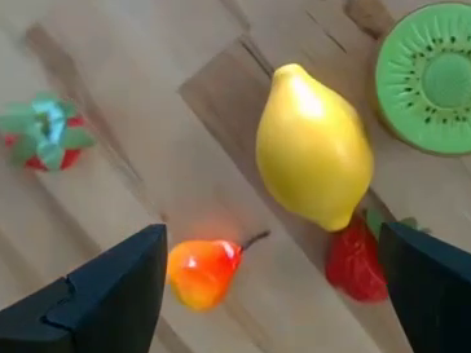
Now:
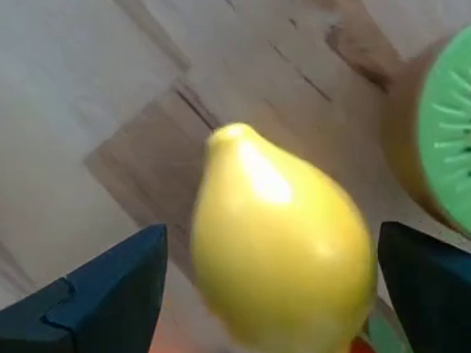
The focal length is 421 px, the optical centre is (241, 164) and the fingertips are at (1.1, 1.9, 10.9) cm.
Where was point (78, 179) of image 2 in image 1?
[172, 102]
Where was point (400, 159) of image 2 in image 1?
[369, 93]
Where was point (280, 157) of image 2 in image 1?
[317, 86]
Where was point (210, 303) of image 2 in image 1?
[261, 189]
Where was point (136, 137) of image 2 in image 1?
[212, 74]
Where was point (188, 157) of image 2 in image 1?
[246, 87]
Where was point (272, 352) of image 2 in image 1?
[304, 212]
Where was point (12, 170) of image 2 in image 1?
[130, 94]
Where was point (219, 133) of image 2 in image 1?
[280, 69]
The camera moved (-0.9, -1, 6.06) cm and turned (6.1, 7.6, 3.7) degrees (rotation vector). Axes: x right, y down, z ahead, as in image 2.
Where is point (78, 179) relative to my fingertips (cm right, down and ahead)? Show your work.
Same point in image 1: (172, 102)
Lens distortion: small
With the camera's turn undone = (172, 102) rotated by (-6.1, -7.6, -3.7) degrees = (111, 153)
Disparity in x = 111 - 78 = 33 px
Pixels from centre = 111 - 241 = -130 px
Depth = (focal length * move right - pixels from centre * move ahead) / disparity = (421 * (-0.9) - (-130) * 6.06) / 33 = (-378.9 - (-787.8)) / 33 = 408.9 / 33 = 12.4 cm
Right of the camera = (x - centre x) * depth / focal length = (78 - 241) * 12.4 / 421 = -4.8 cm
Down from the camera = (y - centre y) * depth / focal length = (179 - 164) * 12.4 / 421 = 0.4 cm
From the fingertips = (right, down, depth) - fingertips = (-4.8, 0.4, 12.4) - (1.1, 1.9, 10.9) = (-5.9, -1.5, 1.5) cm
Is that point where the fingertips would close? no
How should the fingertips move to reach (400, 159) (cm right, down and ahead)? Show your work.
Same point in image 1: (369, 93)
Lens distortion: small
With the camera's turn undone = (369, 93) rotated by (-6.1, -7.6, -3.7) degrees = (306, 134)
Disparity in x = 306 - 400 = -94 px
Pixels from centre = 306 - 241 = 65 px
Depth = (focal length * move right - pixels from centre * move ahead) / disparity = (421 * (-0.9) - 65 * 6.06) / (-94) = (-378.9 - 393.9) / (-94) = -772.8 / (-94) = 8.2 cm
Right of the camera = (x - centre x) * depth / focal length = (400 - 241) * 8.2 / 421 = 3.1 cm
Down from the camera = (y - centre y) * depth / focal length = (159 - 164) * 8.2 / 421 = -0.1 cm
From the fingertips = (right, down, depth) - fingertips = (3.1, -0.1, 8.2) - (1.1, 1.9, 10.9) = (2.0, -2.0, -2.7) cm
Is that point where the fingertips would close? no
